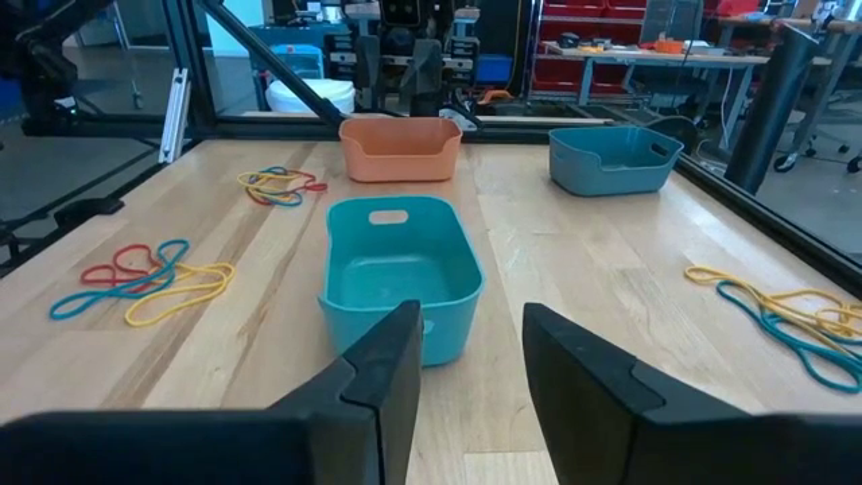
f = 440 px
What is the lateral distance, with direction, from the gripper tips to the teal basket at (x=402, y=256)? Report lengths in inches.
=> Left: 1.5 in.
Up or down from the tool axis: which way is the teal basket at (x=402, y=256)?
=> Down.
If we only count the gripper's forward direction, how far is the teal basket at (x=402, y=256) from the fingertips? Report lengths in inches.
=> 10.6 in.
